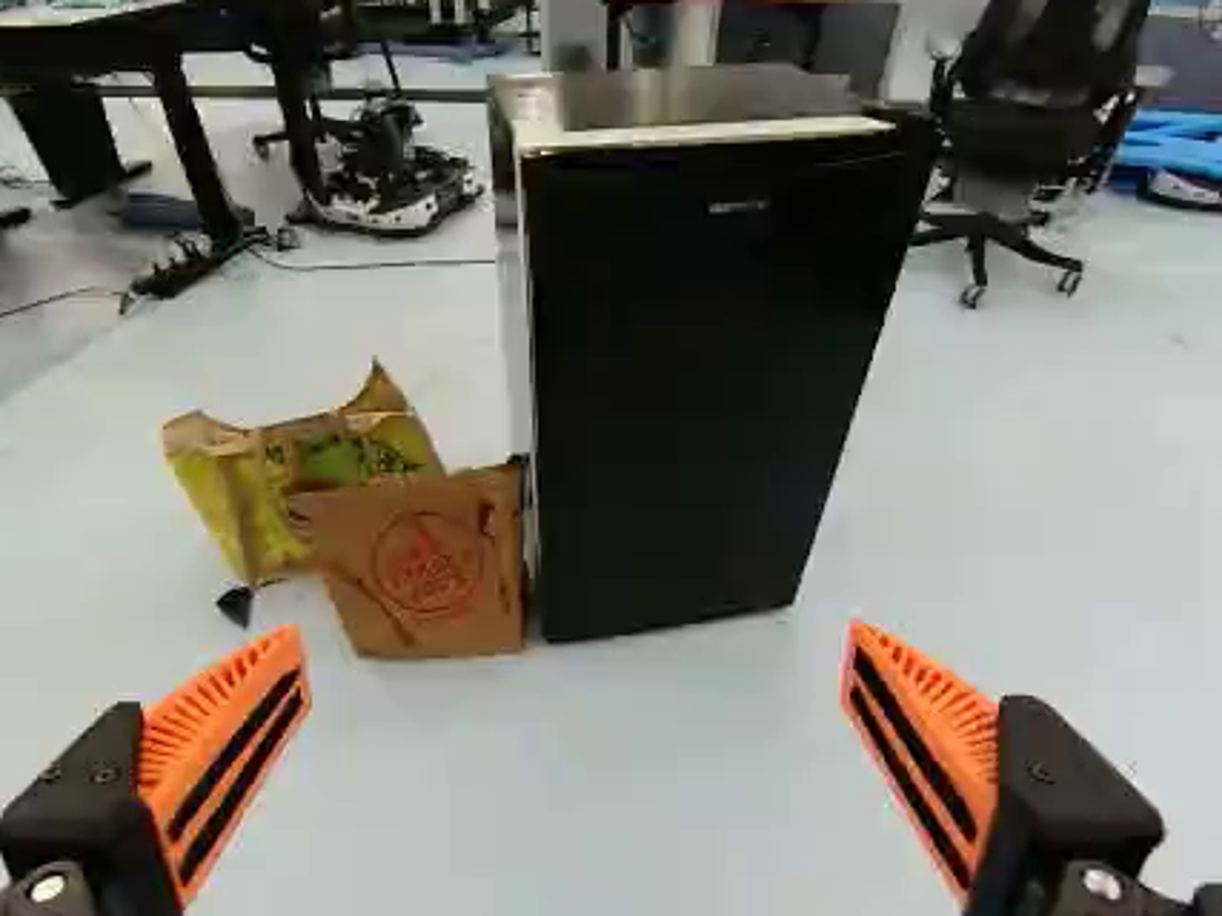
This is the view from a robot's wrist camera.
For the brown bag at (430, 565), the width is 32.1cm.
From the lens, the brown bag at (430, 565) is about 108.7cm away.
